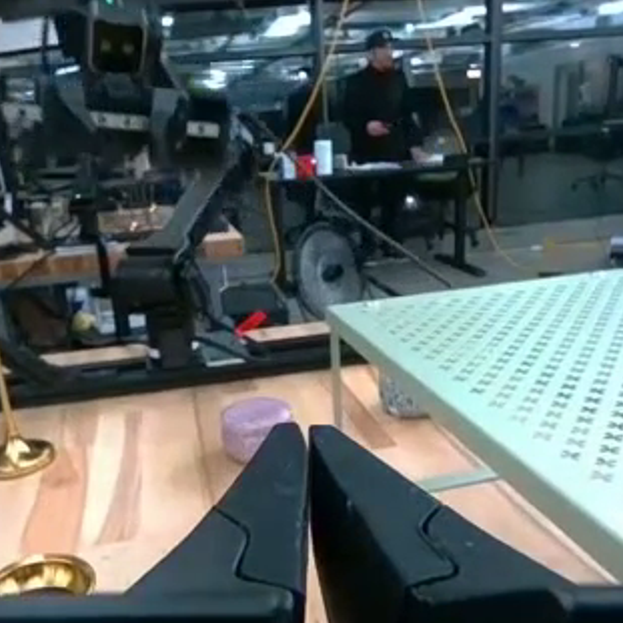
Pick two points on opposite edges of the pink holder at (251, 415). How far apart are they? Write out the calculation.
Physical span ≈ 5.8 cm
Edge pixels: (225, 445), (275, 399)
Span in the image = √((275 − 225)² + (445 − 399)²) = 68 px
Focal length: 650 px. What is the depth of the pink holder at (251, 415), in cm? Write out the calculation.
Depth = focal length × physical span / span in the image = 650 × 5.8 / 68 = 55.4 cm
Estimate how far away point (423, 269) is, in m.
4.118
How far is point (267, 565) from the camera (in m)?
0.063
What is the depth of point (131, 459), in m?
0.568
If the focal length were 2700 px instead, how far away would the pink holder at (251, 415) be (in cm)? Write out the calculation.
Depth = focal length × physical span / span in the image = 2700 × 5.8 / 68 = 230.3 cm
